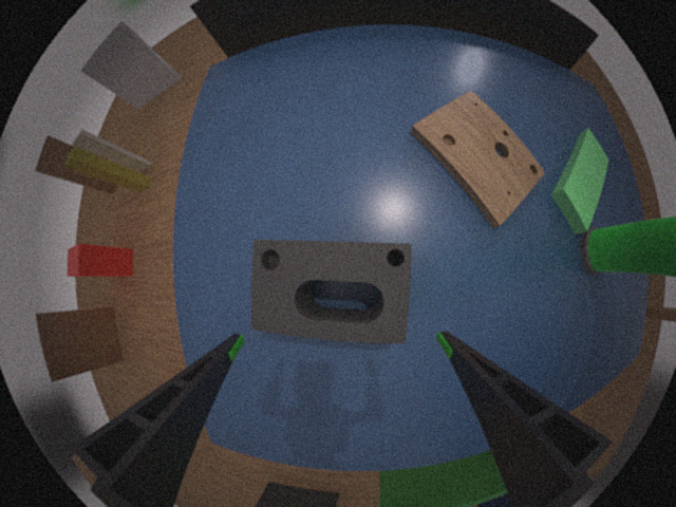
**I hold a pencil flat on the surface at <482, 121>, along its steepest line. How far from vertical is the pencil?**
90 degrees.

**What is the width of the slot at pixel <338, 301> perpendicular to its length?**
4.1 centimeters.

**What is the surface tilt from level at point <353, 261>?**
0 degrees.

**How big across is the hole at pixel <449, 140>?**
2.0 centimeters.

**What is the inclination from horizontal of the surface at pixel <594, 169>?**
0 degrees.

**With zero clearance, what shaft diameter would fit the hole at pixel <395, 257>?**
1.8 centimeters.

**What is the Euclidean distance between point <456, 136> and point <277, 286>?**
30.9 centimeters.

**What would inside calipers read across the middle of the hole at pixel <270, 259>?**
2.2 centimeters.

